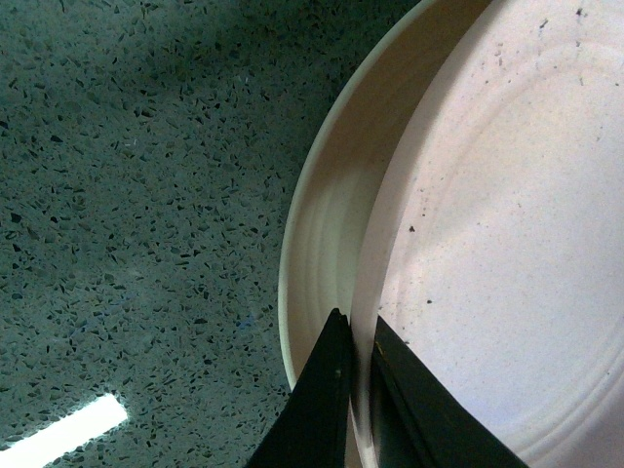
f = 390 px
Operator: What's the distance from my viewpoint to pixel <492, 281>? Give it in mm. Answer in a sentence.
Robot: The z-distance from the camera to pixel <492, 281> is 125 millimeters.
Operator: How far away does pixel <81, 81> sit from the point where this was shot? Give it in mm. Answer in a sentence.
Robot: The picture puts pixel <81, 81> at a depth of 111 millimeters.
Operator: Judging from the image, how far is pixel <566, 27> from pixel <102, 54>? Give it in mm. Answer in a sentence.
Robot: The vector from pixel <566, 27> to pixel <102, 54> has a length of 130 millimeters.
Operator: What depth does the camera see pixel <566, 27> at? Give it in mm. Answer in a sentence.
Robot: The range from the camera to pixel <566, 27> is 105 millimeters.
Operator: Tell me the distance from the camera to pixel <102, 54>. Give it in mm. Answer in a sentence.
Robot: The distance from the camera to pixel <102, 54> is 112 millimeters.
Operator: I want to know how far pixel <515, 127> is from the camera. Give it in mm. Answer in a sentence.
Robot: The camera depth at pixel <515, 127> is 114 millimeters.
